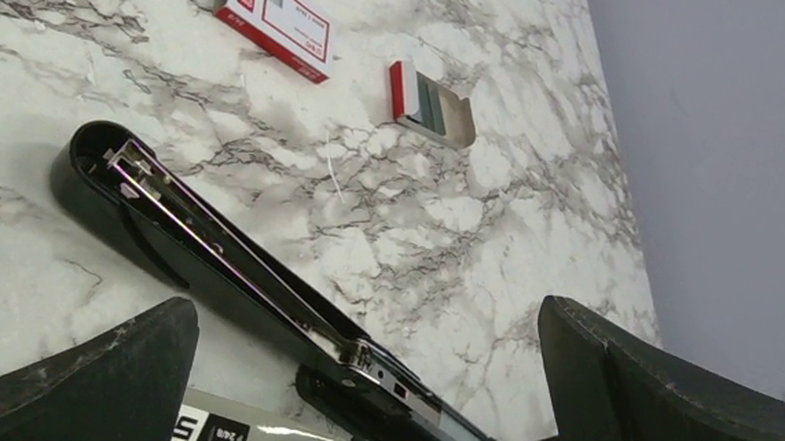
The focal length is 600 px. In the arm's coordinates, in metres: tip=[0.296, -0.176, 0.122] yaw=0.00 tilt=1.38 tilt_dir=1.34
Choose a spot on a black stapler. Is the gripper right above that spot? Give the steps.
Black stapler: pixel (120, 193)
Spot straight below the gripper: (139, 364)
Error right in the image ~ -0.031 m
Error up in the image ~ 0.048 m
Image right, in the arm's axes = (cos(yaw), sin(yaw)) = (cos(0.00), sin(0.00)) = (1.000, 0.000)
Image up, in the arm's axes = (-sin(yaw), cos(yaw)) = (0.000, 1.000)
Move = error right * image right + error up * image up = -0.031 * (1.000, 0.000) + 0.048 * (0.000, 1.000) = (-0.031, 0.048) m
Goal = tip + move = (0.296, -0.176) + (-0.031, 0.048) = (0.265, -0.128) m
Distance to move = sqrt((-0.031)**2 + 0.048**2) = 0.057 m
Lined up (within 0.02 m)? 0.057 >= 0.02, so no
